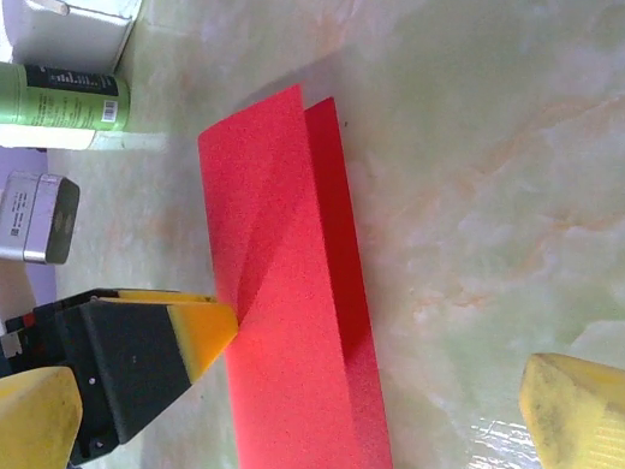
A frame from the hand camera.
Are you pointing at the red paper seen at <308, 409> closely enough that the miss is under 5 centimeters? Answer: no
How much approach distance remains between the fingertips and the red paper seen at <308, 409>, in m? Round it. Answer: 0.08 meters ahead.
